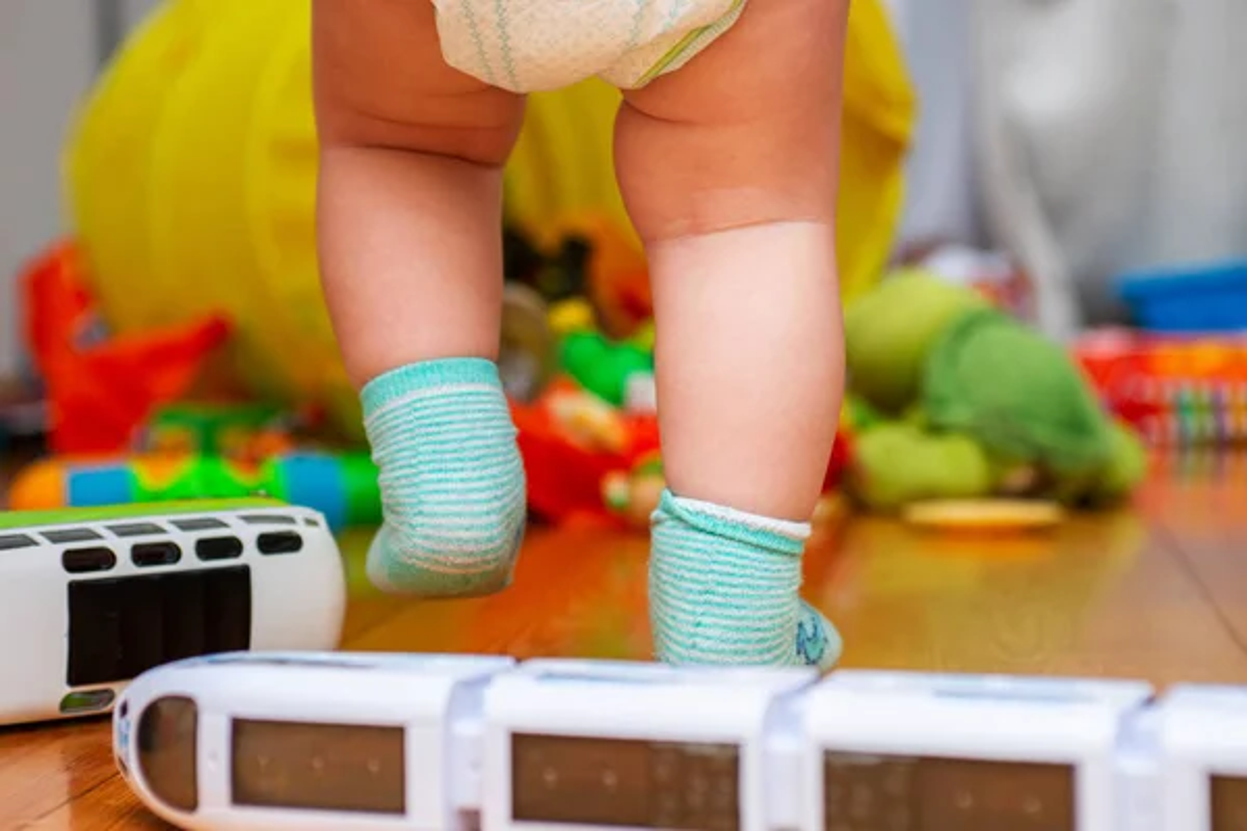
Query: hey which is further back, the green striped sock at pixel (445,478) or the green stuffed toy at pixel (973,406)
Reply in plain English.
Result: Farther: the green stuffed toy
Query: Would a 0.1 metres slot accommodate the green striped sock at pixel (445,478) widthwise? Return a boolean.
Result: true
Query: distance from camera to the blurred background toy at pixel (208,483)? Round it. Reply in plain English.
Result: It's 1.7 metres away.
Query: Compute the real length of the blurred background toy at pixel (208,483). Round it. Reply in plain English.
Result: About 0.2 metres, I think.
